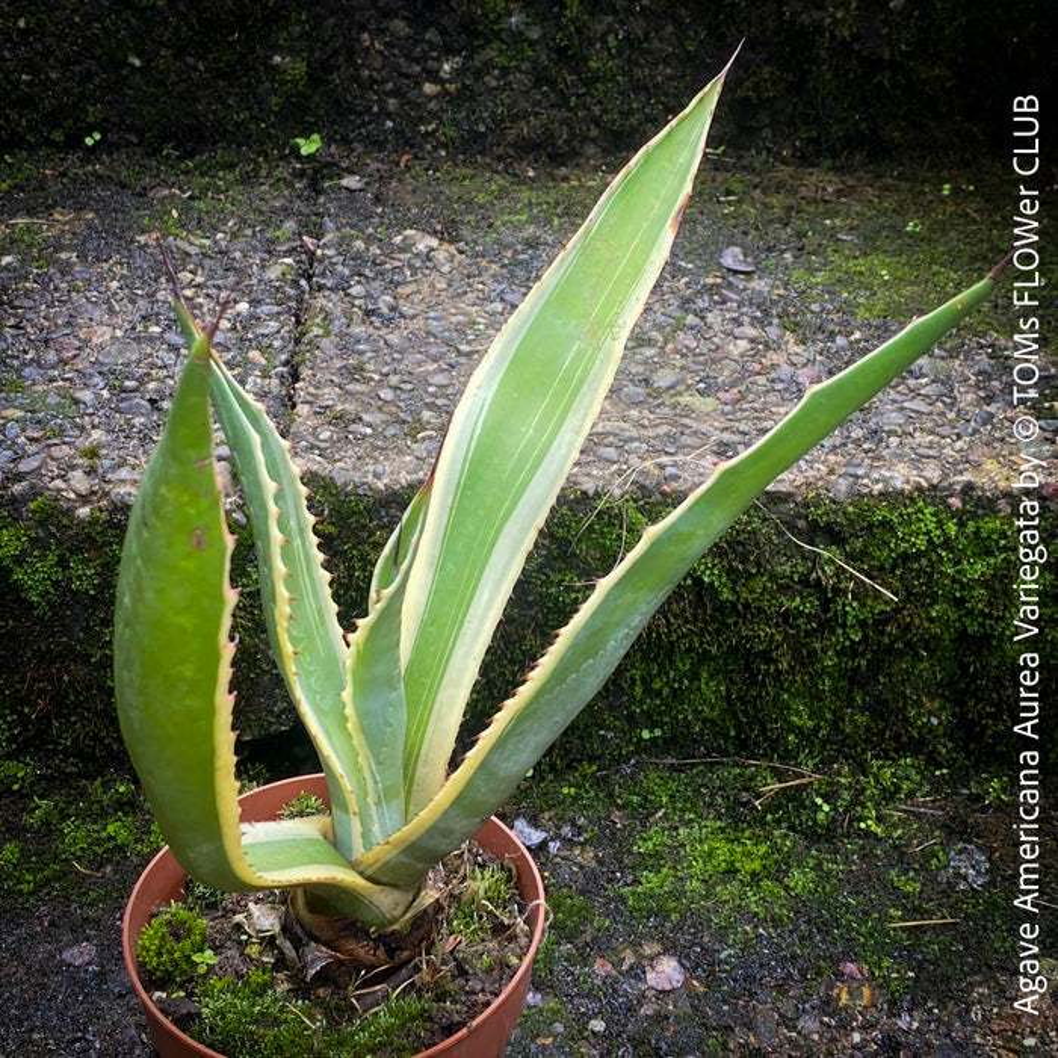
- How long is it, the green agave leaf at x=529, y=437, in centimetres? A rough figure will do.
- It comes to about 28 cm.
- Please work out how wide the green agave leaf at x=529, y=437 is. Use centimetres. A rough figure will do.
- 4 cm or so.
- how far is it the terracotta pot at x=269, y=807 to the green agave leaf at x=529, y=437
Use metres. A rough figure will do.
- Approximately 0.18 m.
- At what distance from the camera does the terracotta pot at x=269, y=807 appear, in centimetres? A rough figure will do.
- Close to 65 cm.
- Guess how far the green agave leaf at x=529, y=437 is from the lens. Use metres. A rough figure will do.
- About 0.59 m.
